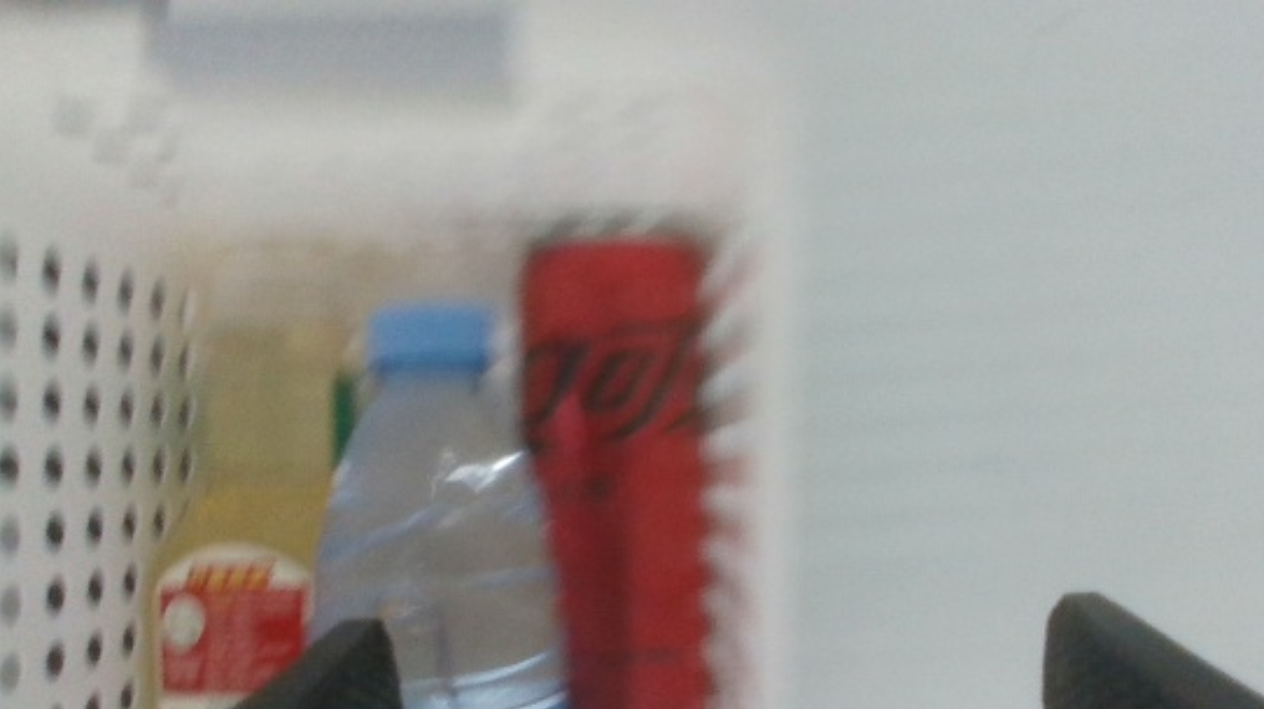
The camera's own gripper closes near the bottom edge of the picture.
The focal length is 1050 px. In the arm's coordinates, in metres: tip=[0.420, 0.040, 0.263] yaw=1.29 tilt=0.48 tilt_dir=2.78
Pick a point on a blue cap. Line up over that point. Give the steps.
Blue cap: at (427, 337)
Where the gripper would land: (690, 603)
Error right in the image ~ -0.062 m
Error up in the image ~ 0.067 m
Image right, in the arm's axes = (cos(yaw), sin(yaw)) = (cos(1.29), sin(1.29)) = (0.277, 0.961)
Image up, in the arm's axes = (-sin(yaw), cos(yaw)) = (-0.961, 0.277)
Move = error right * image right + error up * image up = -0.062 * (0.277, 0.961) + 0.067 * (-0.961, 0.277) = (-0.082, -0.041) m
New position = tip + move = (0.420, 0.040) + (-0.082, -0.041) = (0.338, -0.001) m
Distance to move = sqrt((-0.082)**2 + (-0.041)**2) = 0.092 m
Lined up before the move (within 0.02 m)? 0.092 >= 0.02, so no
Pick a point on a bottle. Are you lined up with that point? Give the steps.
Bottle: at (432, 563)
Where the gripper would land: (690, 603)
Error right in the image ~ -0.059 m
Error up in the image ~ 0.014 m
Image right, in the arm's axes = (cos(yaw), sin(yaw)) = (cos(1.29), sin(1.29)) = (0.277, 0.961)
Image up, in the arm's axes = (-sin(yaw), cos(yaw)) = (-0.961, 0.277)
Move = error right * image right + error up * image up = -0.059 * (0.277, 0.961) + 0.014 * (-0.961, 0.277) = (-0.030, -0.053) m
New position = tip + move = (0.420, 0.040) + (-0.030, -0.053) = (0.390, -0.013) m
Distance to move = sqrt((-0.030)**2 + (-0.053)**2) = 0.061 m
Lined up (within 0.02 m)? 0.061 >= 0.02, so no
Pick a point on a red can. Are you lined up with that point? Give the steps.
Red can: at (609, 290)
Where the gripper would land: (690, 603)
Error right in the image ~ -0.022 m
Error up in the image ~ 0.090 m
Image right, in the arm's axes = (cos(yaw), sin(yaw)) = (cos(1.29), sin(1.29)) = (0.277, 0.961)
Image up, in the arm's axes = (-sin(yaw), cos(yaw)) = (-0.961, 0.277)
Move = error right * image right + error up * image up = -0.022 * (0.277, 0.961) + 0.090 * (-0.961, 0.277) = (-0.093, 0.004) m
New position = tip + move = (0.420, 0.040) + (-0.093, 0.004) = (0.327, 0.044) m
Distance to move = sqrt((-0.093)**2 + 0.004**2) = 0.093 m
Lined up (within 0.02 m)? 0.093 >= 0.02, so no
